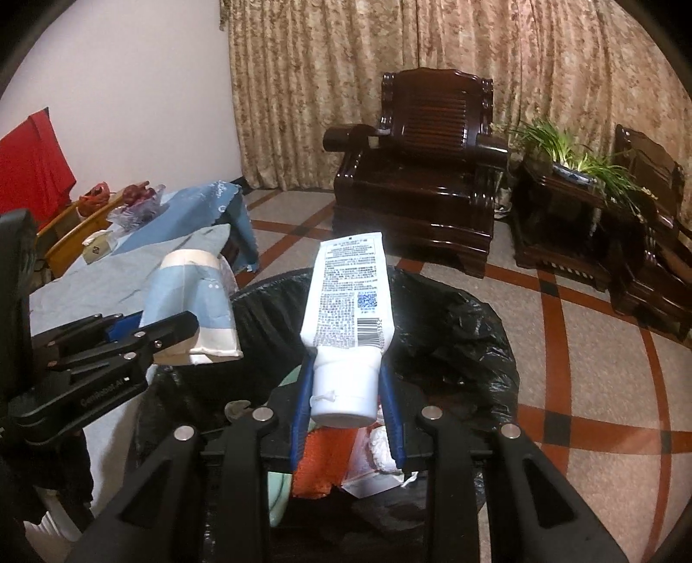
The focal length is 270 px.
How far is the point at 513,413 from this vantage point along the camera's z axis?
15.2 centimetres

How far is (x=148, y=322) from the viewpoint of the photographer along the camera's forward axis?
139mm

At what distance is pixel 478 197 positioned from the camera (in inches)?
37.17

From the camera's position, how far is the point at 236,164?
229.0 centimetres

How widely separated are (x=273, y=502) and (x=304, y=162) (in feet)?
7.68

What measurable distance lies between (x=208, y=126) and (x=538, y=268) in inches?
107.79

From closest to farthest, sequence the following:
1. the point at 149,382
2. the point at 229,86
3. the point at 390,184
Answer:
the point at 149,382 < the point at 390,184 < the point at 229,86

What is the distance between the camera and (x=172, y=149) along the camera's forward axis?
1586 millimetres

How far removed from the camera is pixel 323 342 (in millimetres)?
125

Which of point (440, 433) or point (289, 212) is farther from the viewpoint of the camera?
point (289, 212)

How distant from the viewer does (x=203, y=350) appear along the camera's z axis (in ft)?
0.54

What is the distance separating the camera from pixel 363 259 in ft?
0.56

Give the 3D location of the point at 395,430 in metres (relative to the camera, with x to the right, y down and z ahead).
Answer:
(0.015, 0.041, 0.073)

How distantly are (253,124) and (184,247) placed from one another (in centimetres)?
219.4

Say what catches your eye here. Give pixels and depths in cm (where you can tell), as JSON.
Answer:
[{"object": "tiled floor", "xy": [584, 389]}, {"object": "blue cloth", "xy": [207, 207], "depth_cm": 86.5}, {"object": "black bag", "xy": [455, 329], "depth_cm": 23.1}, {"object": "small box", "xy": [98, 249]}, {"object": "dark wooden armchair", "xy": [424, 173], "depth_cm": 125.7}]

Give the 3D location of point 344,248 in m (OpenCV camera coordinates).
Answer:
(-0.001, -0.032, 0.180)

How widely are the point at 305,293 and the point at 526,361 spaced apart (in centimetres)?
82.8

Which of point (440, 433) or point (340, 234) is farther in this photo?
point (340, 234)
